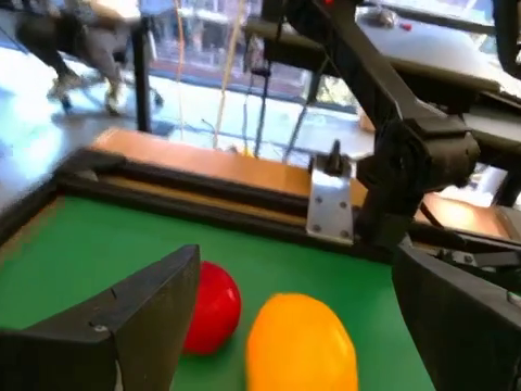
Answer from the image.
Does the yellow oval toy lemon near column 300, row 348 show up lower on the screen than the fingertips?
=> Yes.
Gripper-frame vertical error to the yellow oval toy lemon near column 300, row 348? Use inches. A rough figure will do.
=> 4 in down.
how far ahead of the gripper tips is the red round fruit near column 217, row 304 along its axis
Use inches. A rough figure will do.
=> 4 in.
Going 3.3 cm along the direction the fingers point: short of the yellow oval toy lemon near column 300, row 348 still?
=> Yes.
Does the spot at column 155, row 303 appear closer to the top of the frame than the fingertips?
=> No.
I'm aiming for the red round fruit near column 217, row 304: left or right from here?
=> Left.
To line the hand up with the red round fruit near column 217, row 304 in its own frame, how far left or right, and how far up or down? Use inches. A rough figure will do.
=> 2 in left / 4 in down.
